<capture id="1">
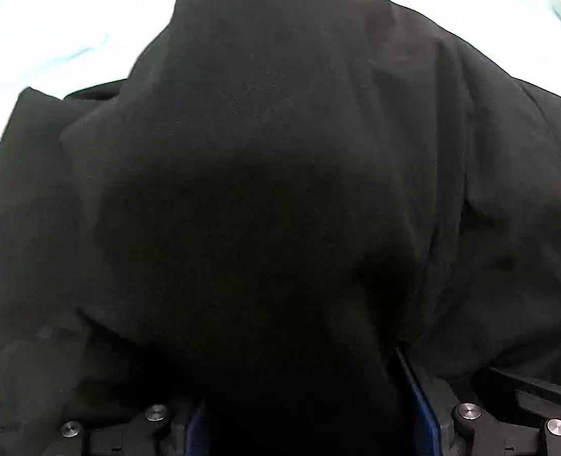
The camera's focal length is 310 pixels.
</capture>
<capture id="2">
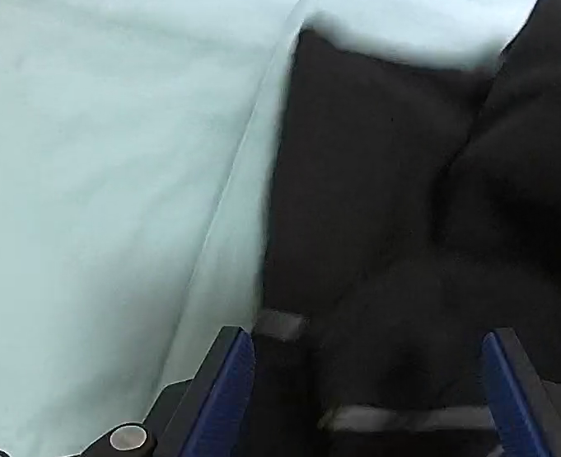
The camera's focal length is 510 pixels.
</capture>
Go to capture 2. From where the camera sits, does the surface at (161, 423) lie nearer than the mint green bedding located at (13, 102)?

Yes

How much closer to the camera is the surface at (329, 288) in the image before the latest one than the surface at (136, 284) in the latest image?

0.168m

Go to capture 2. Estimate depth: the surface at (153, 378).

0.221m

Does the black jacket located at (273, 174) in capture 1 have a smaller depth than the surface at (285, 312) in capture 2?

Yes

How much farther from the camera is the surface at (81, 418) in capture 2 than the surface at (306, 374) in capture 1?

0.137m

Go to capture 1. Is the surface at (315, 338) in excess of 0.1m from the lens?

No

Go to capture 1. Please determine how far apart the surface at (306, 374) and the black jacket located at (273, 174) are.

0.049m

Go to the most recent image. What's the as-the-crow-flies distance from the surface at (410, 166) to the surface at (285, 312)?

0.096m

